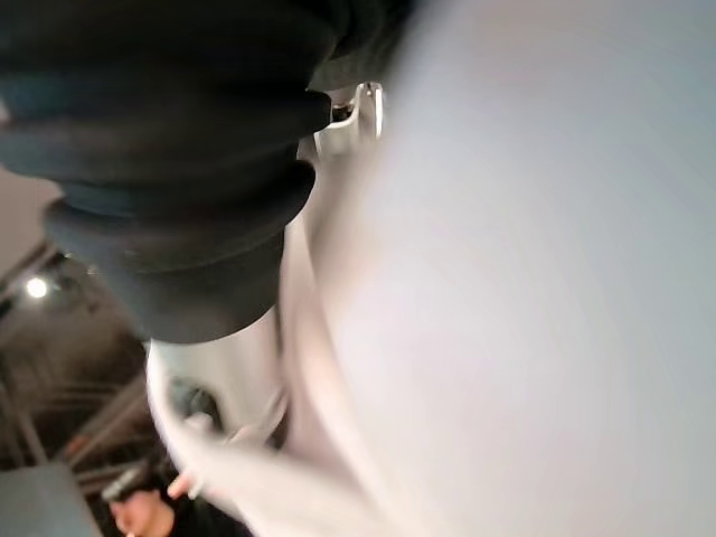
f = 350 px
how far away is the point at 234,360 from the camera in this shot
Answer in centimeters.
Close to 14.1 centimeters.

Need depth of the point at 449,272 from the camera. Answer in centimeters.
The camera is 13.2 centimeters from the point at 449,272.

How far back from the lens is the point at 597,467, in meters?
0.121 meters from the camera.

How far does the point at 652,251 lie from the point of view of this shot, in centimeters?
Depth: 11.5 centimeters.

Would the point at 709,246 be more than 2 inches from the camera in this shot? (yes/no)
Yes.

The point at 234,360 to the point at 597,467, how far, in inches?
About 5.3 inches, straight-line.

